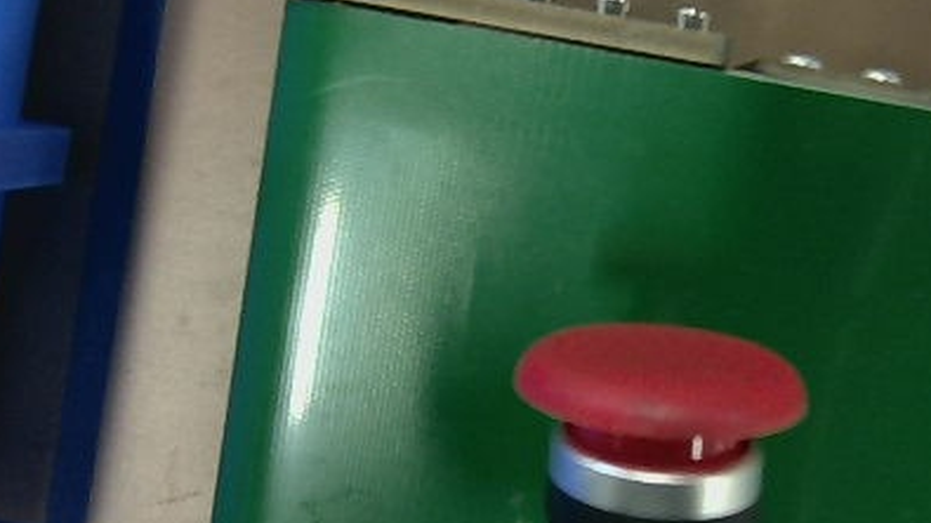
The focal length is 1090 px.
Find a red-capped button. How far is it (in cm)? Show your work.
Pixel: (663, 396)
Opposite edges: (516, 387), (805, 405)
Apparent size = sqrt((805 - 516)**2 + (405 - 387)**2) = 290 px
Real size ~ 3.8 cm
Distance = focal length * real size / apparent size = 1090 * 3.8 / 290 = 14.3 cm
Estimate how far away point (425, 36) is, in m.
0.191
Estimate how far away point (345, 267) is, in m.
0.195
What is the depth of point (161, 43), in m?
0.258
